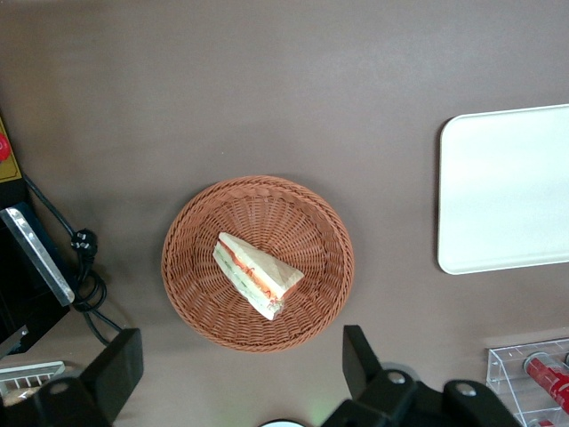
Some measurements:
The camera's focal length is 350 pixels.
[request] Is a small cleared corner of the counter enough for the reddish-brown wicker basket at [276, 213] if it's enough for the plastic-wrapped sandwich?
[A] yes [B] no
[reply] [B]
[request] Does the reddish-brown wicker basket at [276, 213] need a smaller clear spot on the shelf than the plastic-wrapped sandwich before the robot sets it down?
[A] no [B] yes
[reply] [A]
